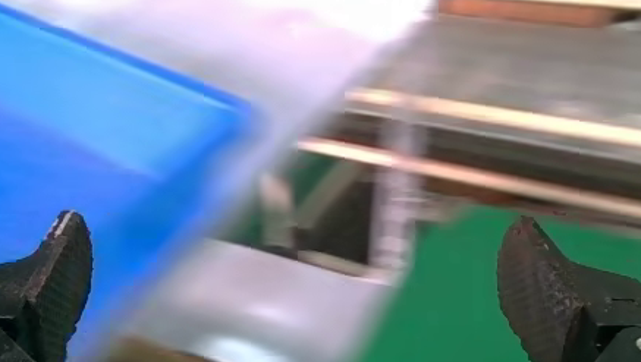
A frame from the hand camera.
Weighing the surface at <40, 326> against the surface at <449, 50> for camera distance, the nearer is the surface at <40, 326>.
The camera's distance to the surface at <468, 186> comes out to 1.144 meters.
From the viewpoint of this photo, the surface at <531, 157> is 1.108 meters away.
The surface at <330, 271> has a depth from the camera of 0.983 meters.
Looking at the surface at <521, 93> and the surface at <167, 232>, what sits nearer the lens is the surface at <167, 232>.
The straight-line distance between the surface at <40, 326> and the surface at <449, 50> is 1.340 meters.
